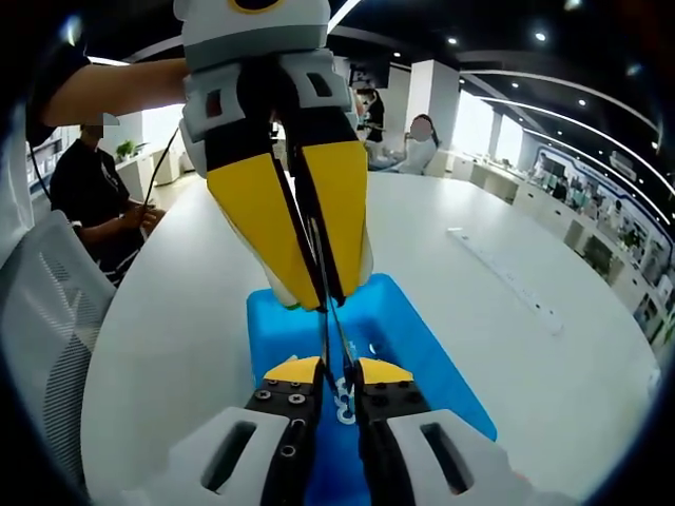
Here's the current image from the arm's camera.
Is the spot at pixel (x=452, y=98) or the spot at pixel (x=408, y=390) the nearer one? Format: JSON
=> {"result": "spot at pixel (x=408, y=390)"}
Which is further off, the spot at pixel (x=382, y=292) or the spot at pixel (x=289, y=392)? Format: JSON
=> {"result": "spot at pixel (x=382, y=292)"}
Can you see whether the spot at pixel (x=300, y=389) or the spot at pixel (x=465, y=212) is farther from the camera? Format: JSON
=> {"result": "spot at pixel (x=465, y=212)"}
what is distance of the spot at pixel (x=449, y=306) to the camera
(Unit: centimeters) No need to be exact. Format: JSON
=> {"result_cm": 24}
Report the point-to-point distance between the spot at pixel (x=465, y=212) and the spot at pixel (x=382, y=292). (Unit: centimeters) No need to be exact. Format: JSON
=> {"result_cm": 47}
